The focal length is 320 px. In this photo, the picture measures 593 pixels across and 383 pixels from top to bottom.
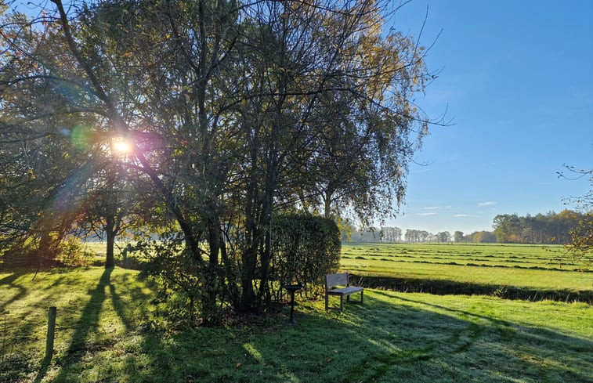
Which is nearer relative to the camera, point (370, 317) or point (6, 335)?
point (6, 335)

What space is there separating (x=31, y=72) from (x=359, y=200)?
772 centimetres

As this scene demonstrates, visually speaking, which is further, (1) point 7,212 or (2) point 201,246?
(2) point 201,246

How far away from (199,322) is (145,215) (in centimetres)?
245

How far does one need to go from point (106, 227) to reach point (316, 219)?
17.5 feet

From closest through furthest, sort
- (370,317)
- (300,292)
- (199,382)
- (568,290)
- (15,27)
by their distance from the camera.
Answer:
(199,382) → (15,27) → (370,317) → (300,292) → (568,290)

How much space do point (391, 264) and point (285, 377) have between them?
30.3m

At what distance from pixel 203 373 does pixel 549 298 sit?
63.0ft

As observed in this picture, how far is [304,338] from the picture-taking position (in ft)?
19.0

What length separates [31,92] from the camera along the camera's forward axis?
4574 millimetres

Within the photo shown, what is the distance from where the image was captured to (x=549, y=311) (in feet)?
33.0

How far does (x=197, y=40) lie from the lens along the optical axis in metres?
5.25

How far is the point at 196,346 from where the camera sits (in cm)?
516

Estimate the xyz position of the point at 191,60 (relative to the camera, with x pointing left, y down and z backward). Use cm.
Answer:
(167, -208, -515)

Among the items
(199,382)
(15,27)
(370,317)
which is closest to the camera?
(199,382)

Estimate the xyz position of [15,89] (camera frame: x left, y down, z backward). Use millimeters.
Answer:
(3810, -1380, -4383)

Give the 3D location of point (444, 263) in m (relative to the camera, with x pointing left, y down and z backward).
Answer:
(-16.13, 7.85, -35.25)

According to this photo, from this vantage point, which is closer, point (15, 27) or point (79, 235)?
point (15, 27)

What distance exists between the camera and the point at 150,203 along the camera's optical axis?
5418 millimetres

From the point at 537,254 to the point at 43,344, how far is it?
191ft

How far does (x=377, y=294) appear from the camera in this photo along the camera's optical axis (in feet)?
40.9

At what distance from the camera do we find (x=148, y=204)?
17.7 feet

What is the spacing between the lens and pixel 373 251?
6050cm
